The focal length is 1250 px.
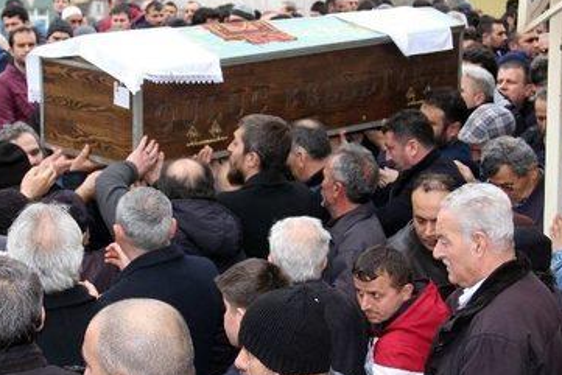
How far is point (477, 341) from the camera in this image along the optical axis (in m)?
4.25

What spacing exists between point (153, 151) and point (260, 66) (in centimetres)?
109

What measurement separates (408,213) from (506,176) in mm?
540

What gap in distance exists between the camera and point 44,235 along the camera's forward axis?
4656 mm

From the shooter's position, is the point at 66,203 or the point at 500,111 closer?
the point at 66,203

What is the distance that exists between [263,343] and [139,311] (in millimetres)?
487

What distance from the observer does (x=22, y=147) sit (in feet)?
23.0

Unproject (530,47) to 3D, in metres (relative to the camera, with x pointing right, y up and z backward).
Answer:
(2.48, 1.40, -12.48)

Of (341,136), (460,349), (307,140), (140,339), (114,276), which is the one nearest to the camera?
(140,339)

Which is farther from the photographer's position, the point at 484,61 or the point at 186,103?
the point at 484,61

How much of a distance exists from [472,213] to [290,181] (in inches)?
90.9

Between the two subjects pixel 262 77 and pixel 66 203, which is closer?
pixel 66 203

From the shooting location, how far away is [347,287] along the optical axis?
17.4 ft

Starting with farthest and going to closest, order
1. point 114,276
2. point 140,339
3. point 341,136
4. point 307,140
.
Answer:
point 341,136 > point 307,140 > point 114,276 > point 140,339

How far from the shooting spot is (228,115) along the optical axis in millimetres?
7477

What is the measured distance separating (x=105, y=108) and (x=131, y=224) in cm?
228

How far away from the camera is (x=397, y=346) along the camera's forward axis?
4.71 m

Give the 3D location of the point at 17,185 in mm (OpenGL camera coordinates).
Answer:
(-1418, 8, -6680)

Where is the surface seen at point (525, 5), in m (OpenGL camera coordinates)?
(1.30, 0.97, -6.66)

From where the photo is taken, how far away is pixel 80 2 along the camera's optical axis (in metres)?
45.8

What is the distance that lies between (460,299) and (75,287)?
1460mm

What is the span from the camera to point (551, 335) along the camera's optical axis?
14.3ft

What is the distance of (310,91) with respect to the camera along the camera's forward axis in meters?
7.97
